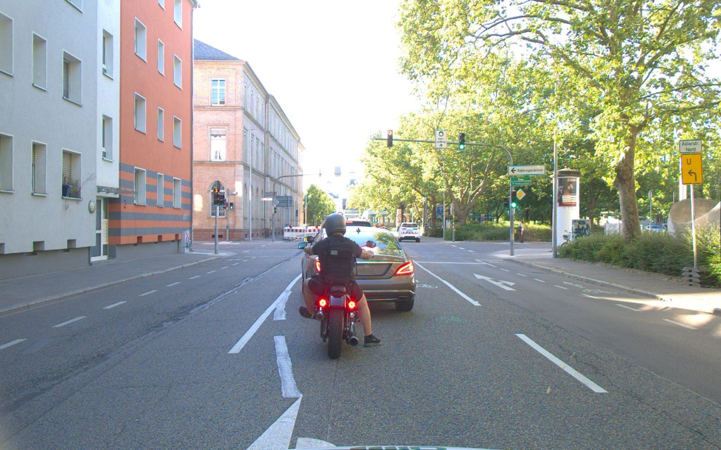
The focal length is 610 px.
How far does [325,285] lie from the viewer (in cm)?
719

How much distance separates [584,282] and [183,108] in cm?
2070

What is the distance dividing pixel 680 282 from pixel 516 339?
975 cm

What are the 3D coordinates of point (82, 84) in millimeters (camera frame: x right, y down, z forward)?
(-8779, -4014, 18705)

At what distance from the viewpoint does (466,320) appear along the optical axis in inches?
377

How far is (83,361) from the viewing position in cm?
701

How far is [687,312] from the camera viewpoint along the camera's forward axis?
443 inches

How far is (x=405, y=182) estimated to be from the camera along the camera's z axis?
7178 cm

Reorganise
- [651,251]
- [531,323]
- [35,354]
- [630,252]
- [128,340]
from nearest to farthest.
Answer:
1. [35,354]
2. [128,340]
3. [531,323]
4. [651,251]
5. [630,252]

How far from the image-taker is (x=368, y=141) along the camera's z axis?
247 feet

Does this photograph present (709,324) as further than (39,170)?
No

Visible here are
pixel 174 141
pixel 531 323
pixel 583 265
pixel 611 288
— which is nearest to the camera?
pixel 531 323

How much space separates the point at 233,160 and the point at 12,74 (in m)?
33.3

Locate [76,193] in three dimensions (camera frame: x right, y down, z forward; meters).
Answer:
(-8.74, -0.81, 18.29)

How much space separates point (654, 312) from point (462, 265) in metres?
11.9

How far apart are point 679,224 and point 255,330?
14.3 m

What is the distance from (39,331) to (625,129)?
1803 centimetres

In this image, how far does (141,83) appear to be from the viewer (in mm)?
23777

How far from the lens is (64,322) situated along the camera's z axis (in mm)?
9638

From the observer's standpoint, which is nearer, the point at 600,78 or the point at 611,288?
the point at 611,288

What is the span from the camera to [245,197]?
50519mm

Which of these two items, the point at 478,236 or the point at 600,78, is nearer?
the point at 600,78

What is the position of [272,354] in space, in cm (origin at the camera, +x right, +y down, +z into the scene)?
(-111, 150, 715)
